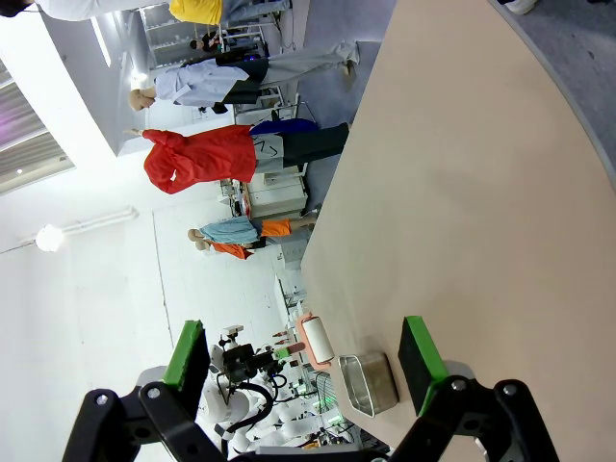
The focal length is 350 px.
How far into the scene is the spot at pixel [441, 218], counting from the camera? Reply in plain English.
The z-distance from the camera to the spot at pixel [441, 218] is 0.37 meters.
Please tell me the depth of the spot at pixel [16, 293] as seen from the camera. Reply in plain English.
The camera's distance to the spot at pixel [16, 293] comes out to 3.83 meters.
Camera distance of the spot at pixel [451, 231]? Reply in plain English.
The photo places the spot at pixel [451, 231] at a depth of 0.35 meters.
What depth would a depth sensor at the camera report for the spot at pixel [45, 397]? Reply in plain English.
From the viewpoint of this photo, the spot at pixel [45, 397] is 3.50 meters away.
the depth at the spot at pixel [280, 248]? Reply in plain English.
The spot at pixel [280, 248] appears at a camera distance of 5.06 meters.
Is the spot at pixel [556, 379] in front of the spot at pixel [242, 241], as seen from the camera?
yes
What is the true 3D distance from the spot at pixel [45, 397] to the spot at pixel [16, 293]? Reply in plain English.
The vector from the spot at pixel [45, 397] to the spot at pixel [16, 293] has a length of 1.59 meters.
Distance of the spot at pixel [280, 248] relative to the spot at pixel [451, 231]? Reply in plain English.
The 3D distance between the spot at pixel [451, 231] and the spot at pixel [280, 248] comes to 4.75 meters.
